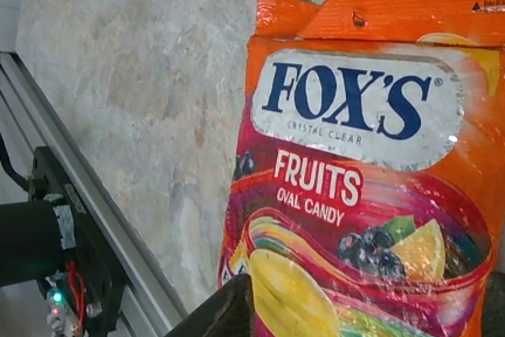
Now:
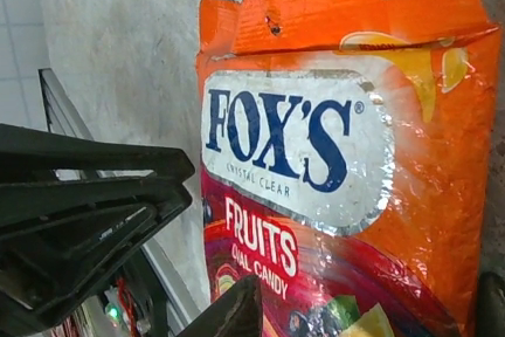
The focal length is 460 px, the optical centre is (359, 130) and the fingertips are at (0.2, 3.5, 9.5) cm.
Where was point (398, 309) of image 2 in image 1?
[450, 222]
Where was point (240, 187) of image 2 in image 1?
[302, 140]
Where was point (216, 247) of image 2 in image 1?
[256, 193]
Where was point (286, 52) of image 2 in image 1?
[366, 40]
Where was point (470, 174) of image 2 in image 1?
out of view
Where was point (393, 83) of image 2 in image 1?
[468, 68]
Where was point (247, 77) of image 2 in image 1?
[323, 56]
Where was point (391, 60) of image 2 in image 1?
[467, 53]
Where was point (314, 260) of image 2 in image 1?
[378, 191]
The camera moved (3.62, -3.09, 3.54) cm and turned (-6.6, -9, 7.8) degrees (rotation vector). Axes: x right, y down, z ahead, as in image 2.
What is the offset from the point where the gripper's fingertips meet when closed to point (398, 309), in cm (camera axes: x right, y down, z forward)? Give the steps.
Same point in image 1: (450, 222)
Lens distortion: small
Without the rotation = (450, 222) rotated by (6.6, 9, -7.8) degrees = (535, 152)
Parallax in y = 152 - 309 = -157 px
Pixels from centre = 152 - 130 = 22 px
Depth = (focal length · move down - pixels from centre · move ahead) / parallax = (460 · (-3.09) - 22 · 3.54) / (-157) = (-1421.4 - 77.88) / (-157) = -1499.28 / (-157) = 9.5 cm
Right of the camera = (x - centre x) · depth / focal length = (398 - 359) · 9.5 / 460 = 0.8 cm
Down from the camera = (y - centre y) · depth / focal length = (309 - 130) · 9.5 / 460 = 3.7 cm
From the fingertips = (right, down, depth) - fingertips = (0.8, 3.7, 9.5) - (0.2, 3.5, 9.5) = (0.6, 0.2, 0.0) cm
Between the fingers? yes
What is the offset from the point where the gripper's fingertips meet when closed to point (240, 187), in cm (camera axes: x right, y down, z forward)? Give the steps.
Same point in image 1: (302, 140)
Lens distortion: small
Without the rotation = (302, 140) rotated by (6.6, 9, -7.8) degrees = (373, 90)
Parallax in x = 373 - 240 = 133 px
Pixels from centre = 373 - 359 = 14 px
Depth = (focal length · move right - pixels from centre · move ahead) / parallax = (460 · 3.62 - 14 · 3.54) / 133 = (1665.2 - 49.56) / 133 = 1615.64 / 133 = 12.1 cm
Right of the camera = (x - centre x) · depth / focal length = (240 - 359) · 12.1 / 460 = -3.1 cm
Down from the camera = (y - centre y) · depth / focal length = (187 - 130) · 12.1 / 460 = 1.5 cm
From the fingertips = (right, down, depth) - fingertips = (-3.1, 1.5, 12.1) - (0.2, 3.5, 9.5) = (-3.3, -2.0, 2.6) cm
Between the fingers? no
